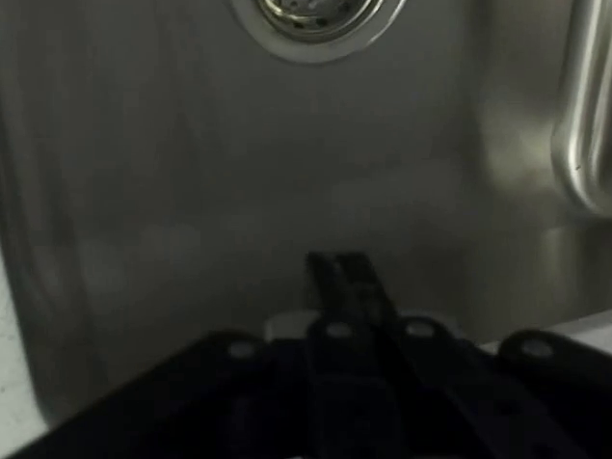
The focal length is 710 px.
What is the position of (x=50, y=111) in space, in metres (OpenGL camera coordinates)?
(-0.131, 0.061, -0.348)

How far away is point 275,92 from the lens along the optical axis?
40.1 cm

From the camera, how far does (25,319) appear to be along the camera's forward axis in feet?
0.83

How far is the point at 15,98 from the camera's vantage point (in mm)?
336

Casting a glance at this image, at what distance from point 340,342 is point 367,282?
29 mm

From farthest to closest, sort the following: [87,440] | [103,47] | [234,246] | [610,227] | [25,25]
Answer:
[610,227] → [234,246] → [103,47] → [25,25] → [87,440]

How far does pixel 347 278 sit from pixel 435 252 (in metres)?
0.31

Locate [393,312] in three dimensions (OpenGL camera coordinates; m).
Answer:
(0.016, -0.016, -0.140)

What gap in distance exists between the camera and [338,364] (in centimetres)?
11.9

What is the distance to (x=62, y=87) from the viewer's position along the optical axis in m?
0.35

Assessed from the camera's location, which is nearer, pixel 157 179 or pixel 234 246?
pixel 157 179

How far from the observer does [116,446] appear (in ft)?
0.31

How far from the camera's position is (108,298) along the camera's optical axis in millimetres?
394

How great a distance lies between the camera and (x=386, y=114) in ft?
1.43

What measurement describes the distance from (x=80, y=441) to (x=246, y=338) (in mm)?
37

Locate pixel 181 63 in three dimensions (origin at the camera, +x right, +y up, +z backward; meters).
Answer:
(-0.067, 0.089, -0.372)

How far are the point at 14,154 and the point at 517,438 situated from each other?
12.18 inches

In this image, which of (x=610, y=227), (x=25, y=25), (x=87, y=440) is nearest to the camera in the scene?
(x=87, y=440)

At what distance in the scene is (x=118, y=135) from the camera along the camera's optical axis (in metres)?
0.37

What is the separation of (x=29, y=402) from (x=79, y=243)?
0.14 meters

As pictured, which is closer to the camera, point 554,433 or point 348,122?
point 554,433

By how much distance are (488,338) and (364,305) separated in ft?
0.83

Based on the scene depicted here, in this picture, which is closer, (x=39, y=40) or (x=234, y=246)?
(x=39, y=40)
